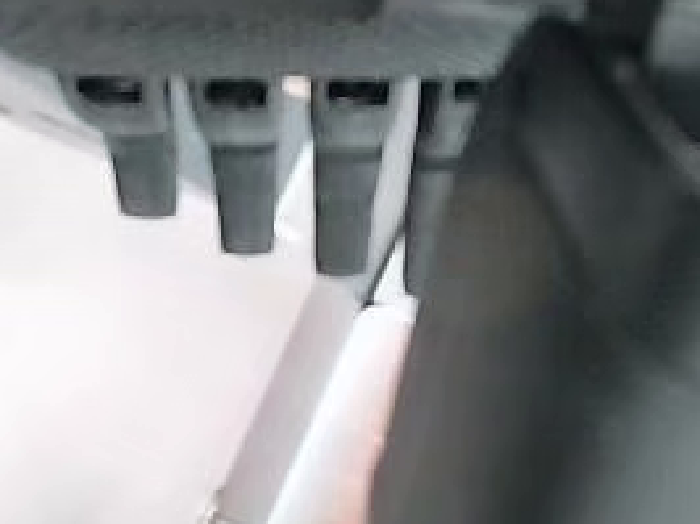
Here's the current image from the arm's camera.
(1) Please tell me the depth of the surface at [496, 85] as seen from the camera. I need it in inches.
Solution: 2.8 in
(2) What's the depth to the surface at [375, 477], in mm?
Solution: 93 mm
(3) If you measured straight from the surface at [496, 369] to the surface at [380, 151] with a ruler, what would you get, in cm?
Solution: 7.4 cm
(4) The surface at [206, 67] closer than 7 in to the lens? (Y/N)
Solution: Y
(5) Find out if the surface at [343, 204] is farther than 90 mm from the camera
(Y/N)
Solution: Y
